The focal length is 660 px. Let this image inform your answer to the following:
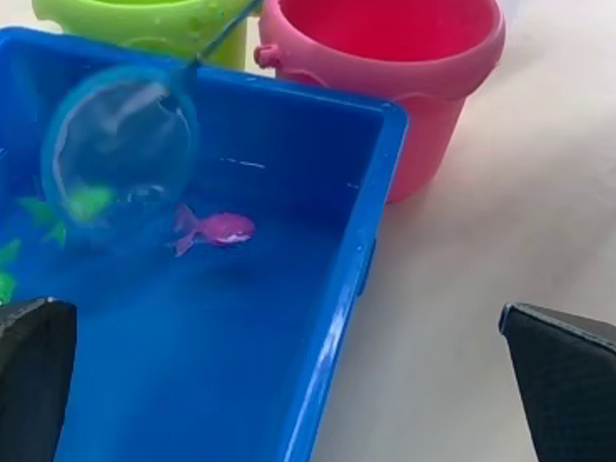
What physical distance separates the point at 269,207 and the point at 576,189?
0.546ft

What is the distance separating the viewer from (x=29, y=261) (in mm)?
263

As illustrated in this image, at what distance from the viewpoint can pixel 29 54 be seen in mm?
267

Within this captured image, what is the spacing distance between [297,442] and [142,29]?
184mm

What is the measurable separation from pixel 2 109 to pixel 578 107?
31.2 cm

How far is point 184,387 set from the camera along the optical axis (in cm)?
22.6

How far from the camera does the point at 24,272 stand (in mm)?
259

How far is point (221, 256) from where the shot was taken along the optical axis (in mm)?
271

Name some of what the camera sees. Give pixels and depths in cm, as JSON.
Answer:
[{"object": "green fish", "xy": [85, 202], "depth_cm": 24.3}]

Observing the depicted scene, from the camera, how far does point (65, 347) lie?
0.297ft

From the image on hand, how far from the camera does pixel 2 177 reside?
278 millimetres

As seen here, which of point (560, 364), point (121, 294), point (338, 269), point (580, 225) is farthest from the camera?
point (580, 225)

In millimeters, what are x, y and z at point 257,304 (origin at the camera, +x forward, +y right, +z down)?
(255, -20, 29)

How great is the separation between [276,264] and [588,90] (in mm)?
249

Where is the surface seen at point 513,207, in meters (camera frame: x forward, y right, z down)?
(0.330, 0.100, -0.011)

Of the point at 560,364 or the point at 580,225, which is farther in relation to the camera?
the point at 580,225

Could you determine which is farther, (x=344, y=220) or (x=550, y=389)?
(x=344, y=220)

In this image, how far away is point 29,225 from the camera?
0.28 m
